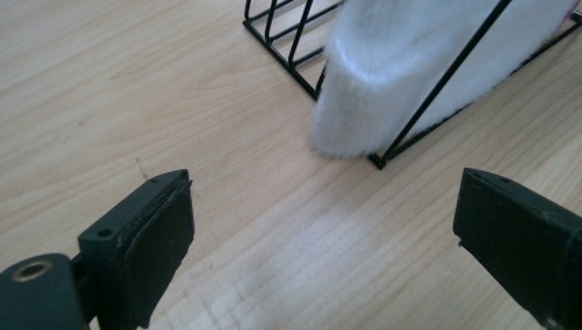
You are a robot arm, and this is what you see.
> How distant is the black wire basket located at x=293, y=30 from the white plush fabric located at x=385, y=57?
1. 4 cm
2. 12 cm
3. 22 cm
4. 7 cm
2. 12 cm
